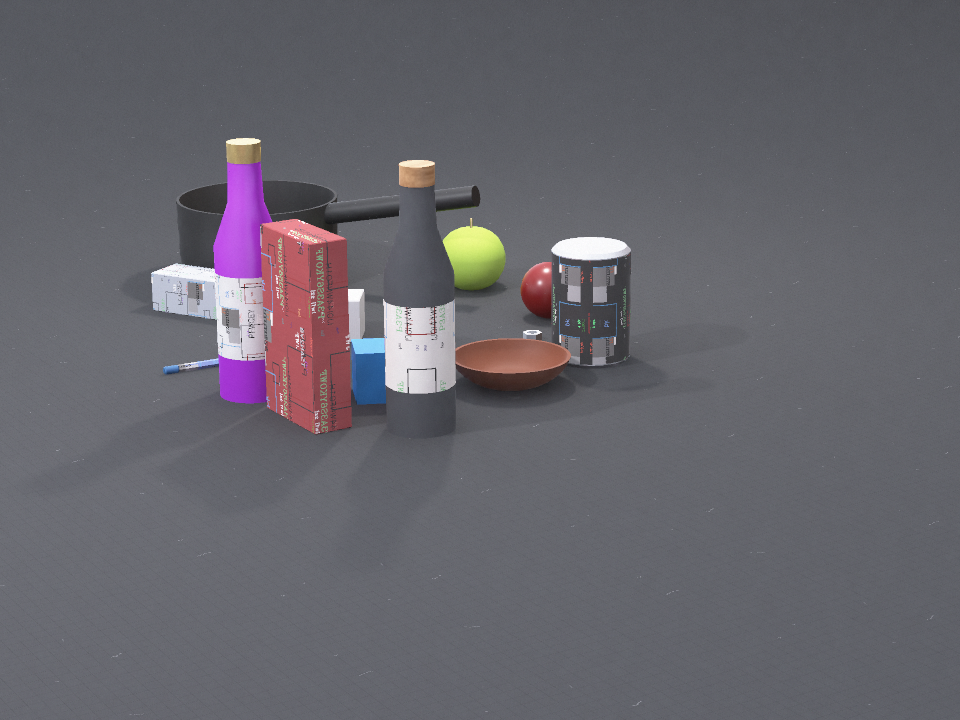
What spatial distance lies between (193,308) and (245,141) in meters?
0.350

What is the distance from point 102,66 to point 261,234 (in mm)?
1925

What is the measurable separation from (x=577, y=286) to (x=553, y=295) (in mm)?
35

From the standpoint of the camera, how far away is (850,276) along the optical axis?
93.87 inches

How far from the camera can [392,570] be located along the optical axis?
63.17 inches

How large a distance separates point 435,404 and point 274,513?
0.218 m

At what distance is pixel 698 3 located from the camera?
442.0 centimetres

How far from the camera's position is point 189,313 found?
2257 mm

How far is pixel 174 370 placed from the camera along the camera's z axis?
206.6cm

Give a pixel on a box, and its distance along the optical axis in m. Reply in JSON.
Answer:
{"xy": [306, 325], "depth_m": 1.876}

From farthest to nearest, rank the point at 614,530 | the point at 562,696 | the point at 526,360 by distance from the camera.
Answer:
the point at 526,360, the point at 614,530, the point at 562,696

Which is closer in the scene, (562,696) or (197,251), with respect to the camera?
(562,696)

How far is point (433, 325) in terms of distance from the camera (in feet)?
6.098

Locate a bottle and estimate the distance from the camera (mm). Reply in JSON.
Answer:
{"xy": [241, 277], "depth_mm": 1948}

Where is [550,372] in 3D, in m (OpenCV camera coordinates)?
(0.063, 0.011, 1.987)

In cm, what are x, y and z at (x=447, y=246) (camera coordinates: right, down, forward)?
(-3.4, -11.9, 231.9)

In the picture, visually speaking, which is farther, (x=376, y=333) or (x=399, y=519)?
(x=376, y=333)

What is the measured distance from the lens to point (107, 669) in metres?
1.447

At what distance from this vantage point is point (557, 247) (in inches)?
81.33
